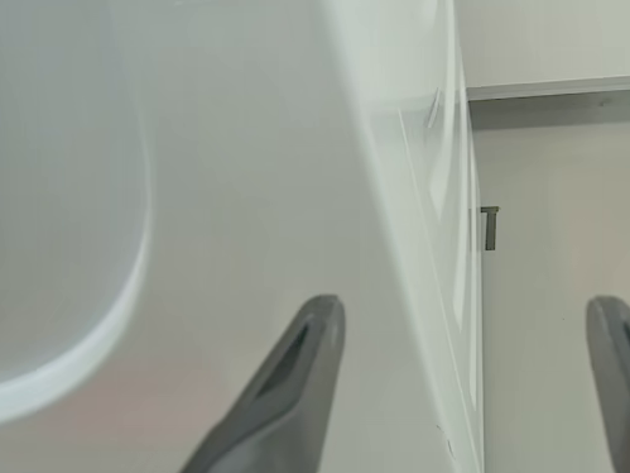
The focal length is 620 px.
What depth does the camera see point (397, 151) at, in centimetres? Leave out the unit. 22.4
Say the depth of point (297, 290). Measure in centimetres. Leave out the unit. 24.3
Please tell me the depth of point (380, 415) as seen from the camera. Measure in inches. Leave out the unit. 11.5
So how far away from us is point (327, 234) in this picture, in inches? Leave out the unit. 8.7
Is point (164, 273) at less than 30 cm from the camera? yep
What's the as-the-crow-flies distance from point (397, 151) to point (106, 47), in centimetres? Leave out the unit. 9.7
